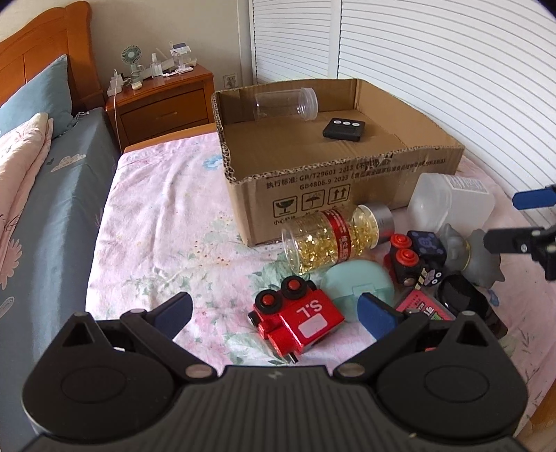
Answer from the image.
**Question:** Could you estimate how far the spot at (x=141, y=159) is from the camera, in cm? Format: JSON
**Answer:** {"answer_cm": 34.7}

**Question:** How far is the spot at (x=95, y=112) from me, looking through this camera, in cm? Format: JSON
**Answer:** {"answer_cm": 80.0}

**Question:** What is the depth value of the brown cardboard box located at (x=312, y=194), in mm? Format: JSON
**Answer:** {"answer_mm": 203}

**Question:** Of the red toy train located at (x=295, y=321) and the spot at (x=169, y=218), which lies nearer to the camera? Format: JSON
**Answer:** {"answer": "red toy train located at (x=295, y=321)"}

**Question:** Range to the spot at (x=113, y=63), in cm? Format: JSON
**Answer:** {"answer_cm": 88.9}

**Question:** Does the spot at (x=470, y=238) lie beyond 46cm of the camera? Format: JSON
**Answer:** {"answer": false}

